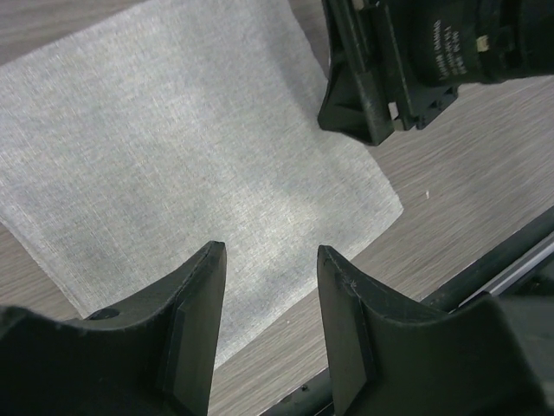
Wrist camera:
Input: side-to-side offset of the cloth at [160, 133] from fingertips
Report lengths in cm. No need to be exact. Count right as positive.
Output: -8
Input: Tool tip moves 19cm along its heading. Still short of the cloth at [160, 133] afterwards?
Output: No
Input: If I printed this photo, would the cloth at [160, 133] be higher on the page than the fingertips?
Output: Yes
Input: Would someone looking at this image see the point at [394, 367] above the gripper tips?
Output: No
